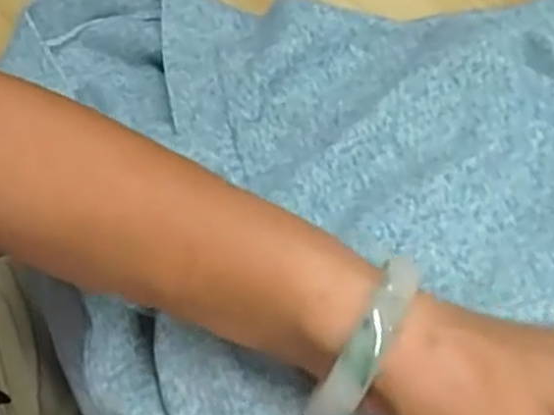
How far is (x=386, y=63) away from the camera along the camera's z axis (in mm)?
486

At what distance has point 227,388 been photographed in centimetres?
34.9

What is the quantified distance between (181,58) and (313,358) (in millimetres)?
248

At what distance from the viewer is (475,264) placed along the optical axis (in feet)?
1.28

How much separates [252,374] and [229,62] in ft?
0.65

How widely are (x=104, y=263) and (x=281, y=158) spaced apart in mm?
170

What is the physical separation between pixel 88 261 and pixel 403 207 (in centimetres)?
16.2

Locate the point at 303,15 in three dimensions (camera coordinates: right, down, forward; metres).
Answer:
(0.014, -0.117, 0.468)

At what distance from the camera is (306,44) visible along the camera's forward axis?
0.47 m

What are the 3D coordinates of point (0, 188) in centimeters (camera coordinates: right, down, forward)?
(-11.1, -0.8, 30.3)

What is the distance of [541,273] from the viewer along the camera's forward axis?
1.268ft

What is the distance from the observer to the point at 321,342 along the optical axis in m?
0.28

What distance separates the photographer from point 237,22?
505 millimetres

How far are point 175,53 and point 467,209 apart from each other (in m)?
0.20

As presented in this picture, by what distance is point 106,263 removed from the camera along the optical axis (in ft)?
1.01

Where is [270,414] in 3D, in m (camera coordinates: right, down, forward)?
(-0.005, 0.084, 0.339)

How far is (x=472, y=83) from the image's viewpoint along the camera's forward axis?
436 mm

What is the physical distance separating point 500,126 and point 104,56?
25.8cm
